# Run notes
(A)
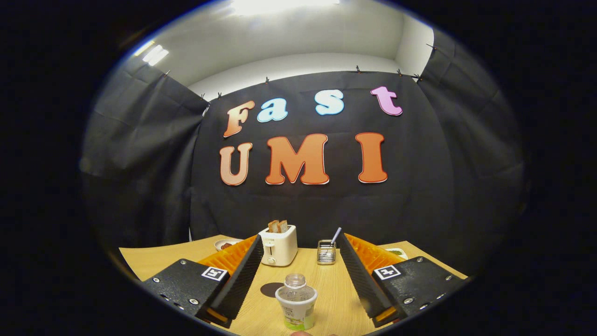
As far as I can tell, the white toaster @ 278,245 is 48 centimeters from the camera.
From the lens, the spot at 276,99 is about 94 centimeters away.
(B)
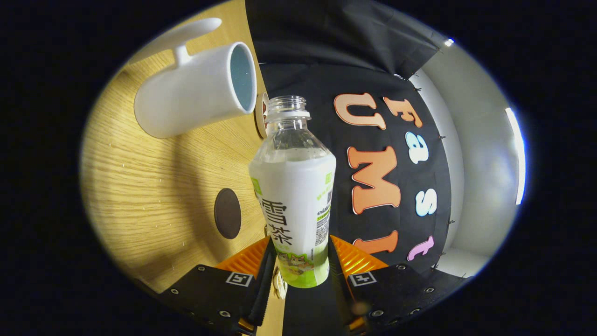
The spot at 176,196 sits 14 centimeters from the camera.
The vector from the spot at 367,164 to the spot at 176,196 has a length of 74 centimeters.
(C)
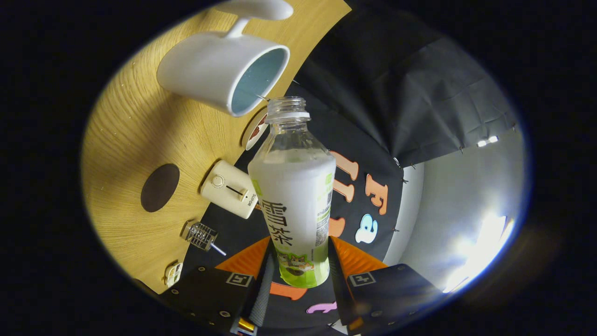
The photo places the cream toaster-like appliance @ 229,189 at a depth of 36 centimeters.
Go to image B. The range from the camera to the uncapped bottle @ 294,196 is 8 centimeters.
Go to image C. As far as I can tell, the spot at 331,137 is 94 centimeters from the camera.
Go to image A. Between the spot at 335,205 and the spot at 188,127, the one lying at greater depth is the spot at 188,127.
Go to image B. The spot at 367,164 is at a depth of 70 centimeters.
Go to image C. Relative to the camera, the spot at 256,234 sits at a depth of 58 centimeters.
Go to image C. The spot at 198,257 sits 43 centimeters from the camera.
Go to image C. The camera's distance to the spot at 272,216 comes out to 9 centimeters.
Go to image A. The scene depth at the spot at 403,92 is 73 centimeters.
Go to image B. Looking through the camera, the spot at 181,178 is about 15 centimeters away.
